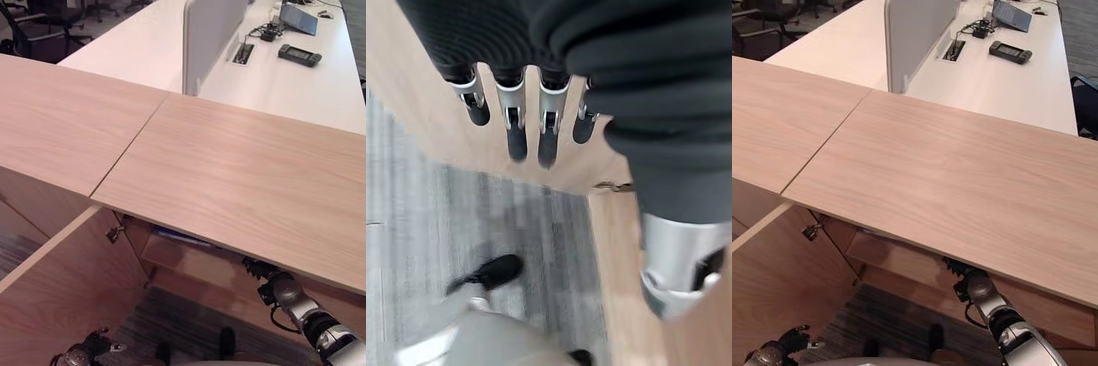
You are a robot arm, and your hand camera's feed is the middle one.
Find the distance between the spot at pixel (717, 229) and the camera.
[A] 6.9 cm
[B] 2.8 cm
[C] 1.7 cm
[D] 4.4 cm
[A] 6.9 cm
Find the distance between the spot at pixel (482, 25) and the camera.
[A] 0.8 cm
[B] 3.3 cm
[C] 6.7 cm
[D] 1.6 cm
[C] 6.7 cm
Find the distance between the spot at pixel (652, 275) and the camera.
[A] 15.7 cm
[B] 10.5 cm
[B] 10.5 cm
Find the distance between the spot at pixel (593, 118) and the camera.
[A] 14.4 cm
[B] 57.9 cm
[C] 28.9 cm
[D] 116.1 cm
[A] 14.4 cm
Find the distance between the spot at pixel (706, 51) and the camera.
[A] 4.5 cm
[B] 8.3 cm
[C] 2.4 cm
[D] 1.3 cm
[A] 4.5 cm
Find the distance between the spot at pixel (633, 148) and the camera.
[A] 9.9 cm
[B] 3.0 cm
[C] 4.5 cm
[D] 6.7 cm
[D] 6.7 cm
